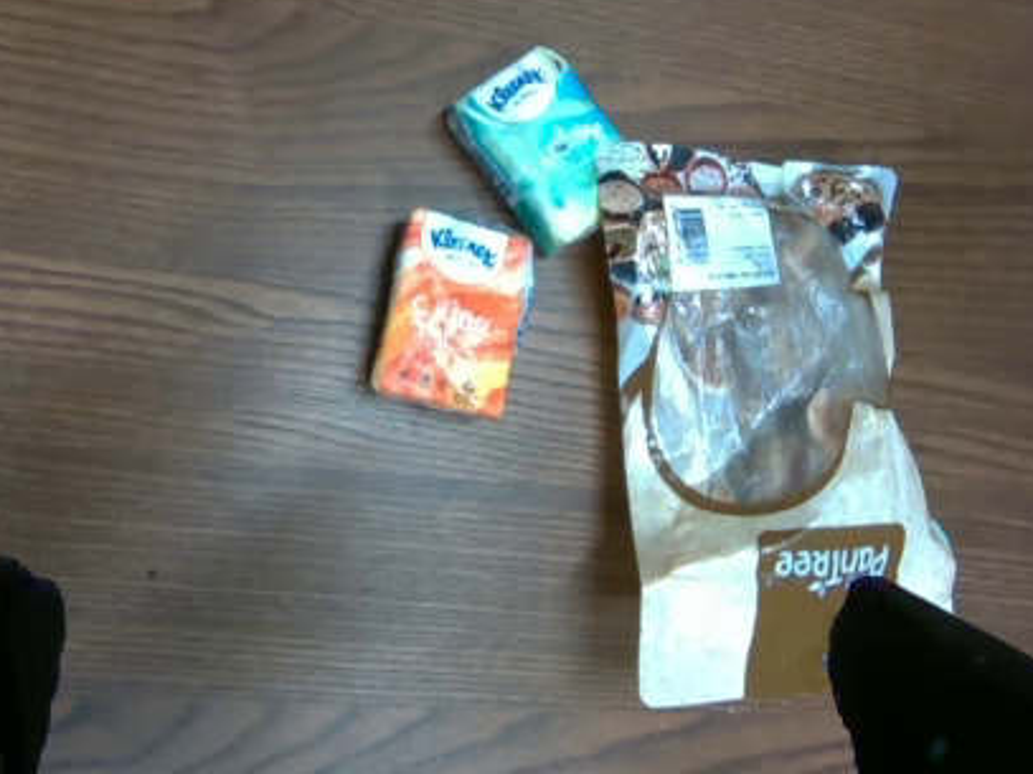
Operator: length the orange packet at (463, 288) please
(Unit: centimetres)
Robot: roughly 7.1 cm
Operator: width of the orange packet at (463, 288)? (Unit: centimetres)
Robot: roughly 5.1 cm
